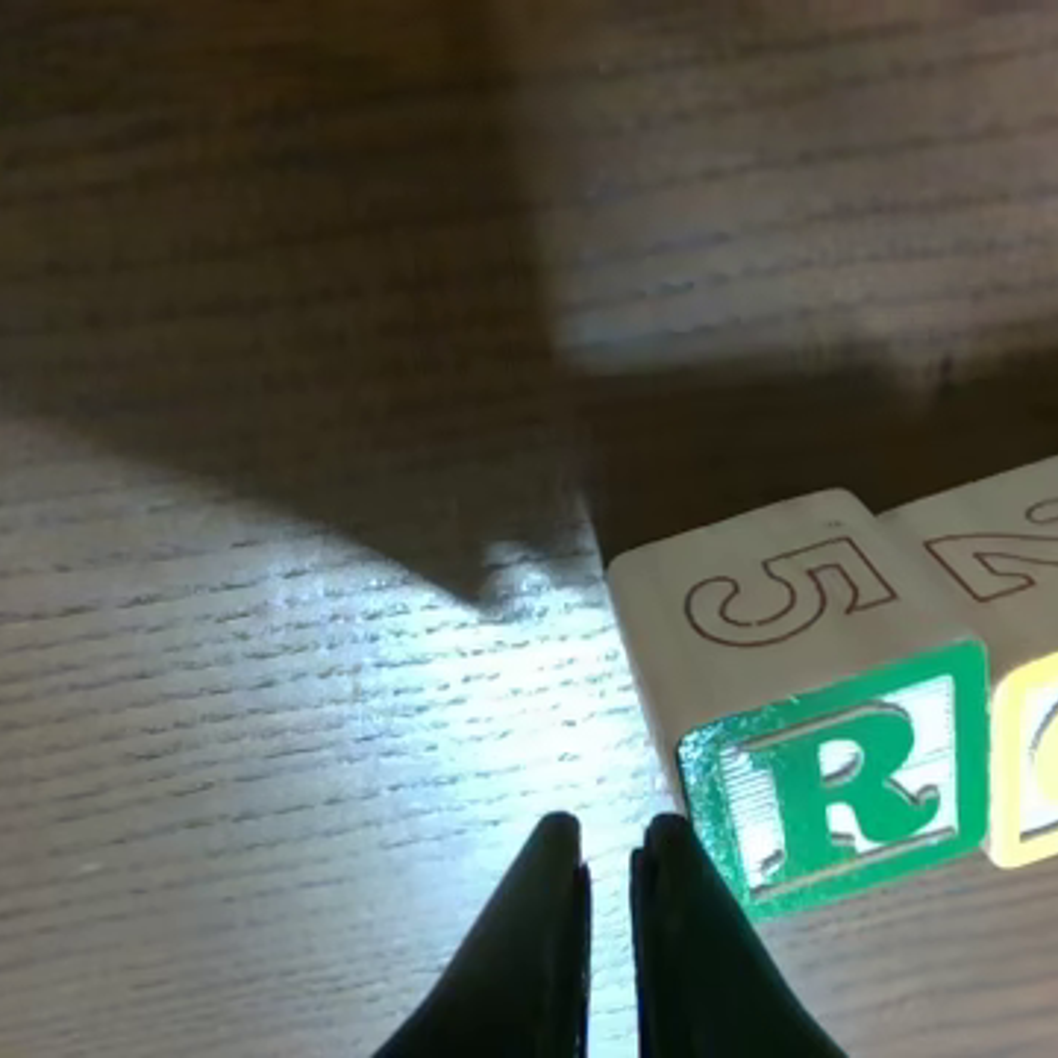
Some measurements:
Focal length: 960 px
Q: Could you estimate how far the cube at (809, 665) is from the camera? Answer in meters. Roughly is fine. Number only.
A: 0.08
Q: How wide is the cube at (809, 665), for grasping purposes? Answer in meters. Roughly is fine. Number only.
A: 0.03
